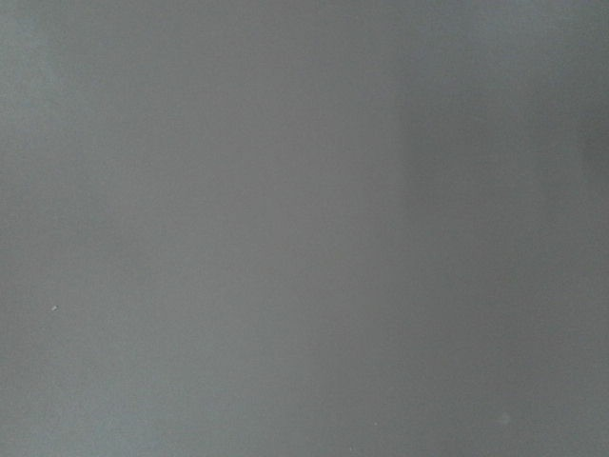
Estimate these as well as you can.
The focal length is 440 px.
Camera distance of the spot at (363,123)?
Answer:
The spot at (363,123) is at a depth of 324 millimeters.
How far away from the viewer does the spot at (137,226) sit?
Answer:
The spot at (137,226) is at a depth of 320 millimeters.
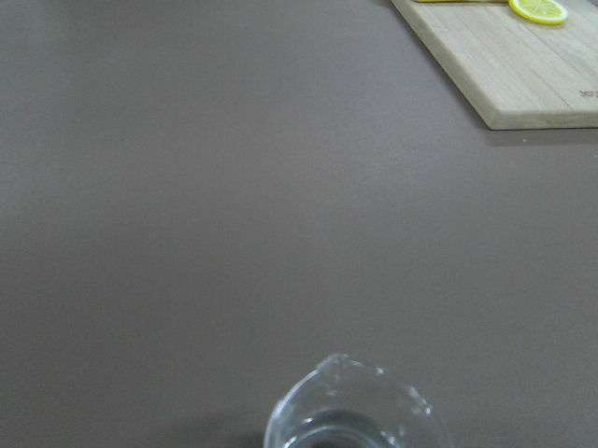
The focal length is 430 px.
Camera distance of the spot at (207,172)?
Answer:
The spot at (207,172) is at a depth of 275 millimeters.
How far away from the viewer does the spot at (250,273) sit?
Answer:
The spot at (250,273) is at a depth of 224 millimeters.
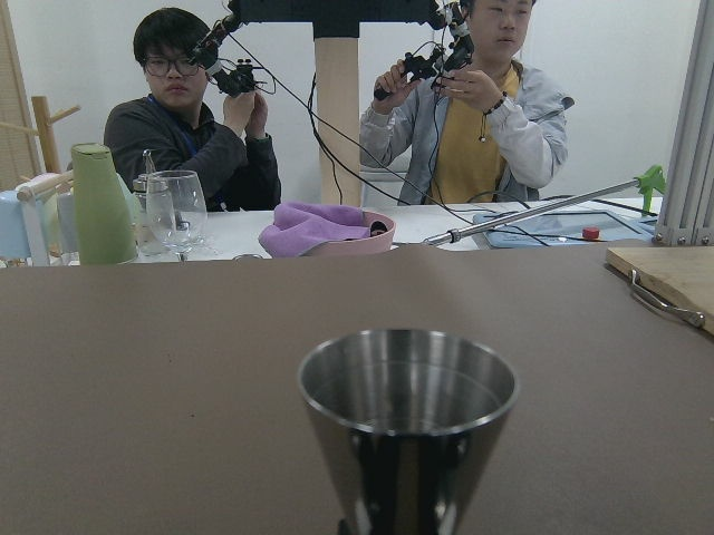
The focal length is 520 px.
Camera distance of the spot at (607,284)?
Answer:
The spot at (607,284) is at a depth of 548 millimeters.
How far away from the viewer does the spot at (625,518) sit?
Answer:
The spot at (625,518) is at a depth of 258 millimeters.
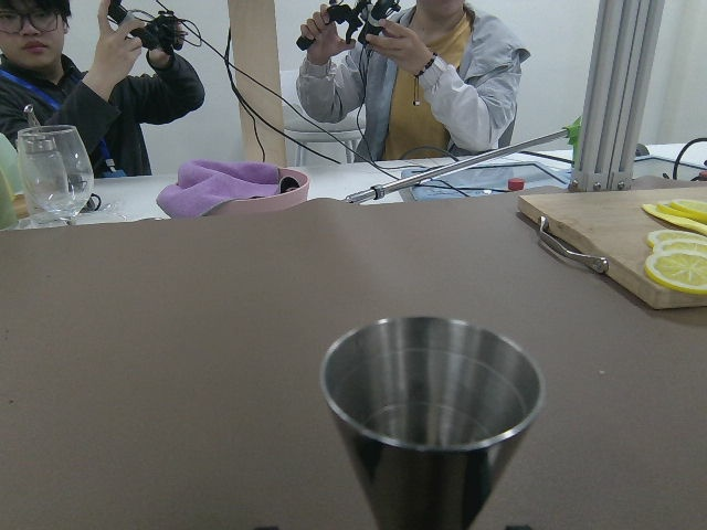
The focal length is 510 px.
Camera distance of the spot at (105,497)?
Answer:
The spot at (105,497) is at a depth of 225 millimeters.
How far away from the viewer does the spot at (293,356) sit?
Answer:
The spot at (293,356) is at a depth of 324 millimeters.
